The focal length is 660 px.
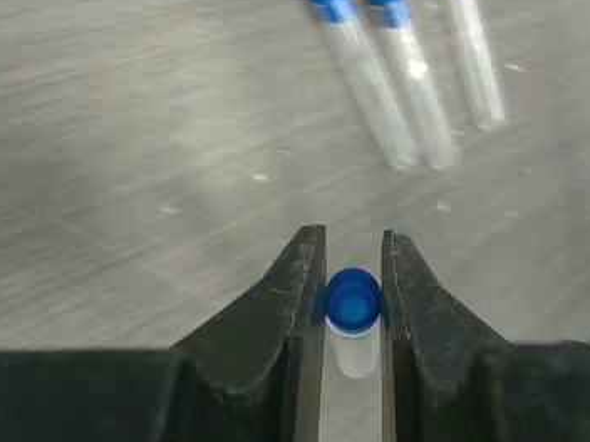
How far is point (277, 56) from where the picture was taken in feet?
0.74

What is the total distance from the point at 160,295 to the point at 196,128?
0.06 m

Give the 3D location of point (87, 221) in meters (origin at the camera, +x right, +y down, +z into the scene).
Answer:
(-0.061, 0.000, 0.201)

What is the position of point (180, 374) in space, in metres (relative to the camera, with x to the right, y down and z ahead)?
(-0.007, 0.009, 0.040)

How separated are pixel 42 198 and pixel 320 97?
0.330 feet

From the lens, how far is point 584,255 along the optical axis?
0.36m

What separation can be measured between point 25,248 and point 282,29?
10.7 centimetres

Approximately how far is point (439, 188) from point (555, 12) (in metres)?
0.11

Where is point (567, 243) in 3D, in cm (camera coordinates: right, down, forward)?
(14.9, 1.3, 34.9)

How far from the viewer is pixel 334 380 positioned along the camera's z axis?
0.884ft

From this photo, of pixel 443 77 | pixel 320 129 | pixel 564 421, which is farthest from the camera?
pixel 443 77

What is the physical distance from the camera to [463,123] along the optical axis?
284 millimetres

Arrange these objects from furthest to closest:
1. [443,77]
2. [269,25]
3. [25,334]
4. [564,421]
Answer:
[443,77] > [269,25] > [25,334] > [564,421]

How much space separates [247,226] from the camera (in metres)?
0.23

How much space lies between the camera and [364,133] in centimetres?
25.3

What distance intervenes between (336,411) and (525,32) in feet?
0.63

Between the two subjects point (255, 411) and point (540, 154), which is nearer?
point (255, 411)

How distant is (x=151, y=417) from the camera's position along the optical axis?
36mm

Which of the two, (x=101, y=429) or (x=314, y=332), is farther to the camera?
(x=314, y=332)

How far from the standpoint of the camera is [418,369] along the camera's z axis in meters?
0.07

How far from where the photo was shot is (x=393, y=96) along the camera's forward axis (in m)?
0.26

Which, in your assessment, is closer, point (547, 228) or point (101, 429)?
point (101, 429)

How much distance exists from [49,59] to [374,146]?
0.406 ft
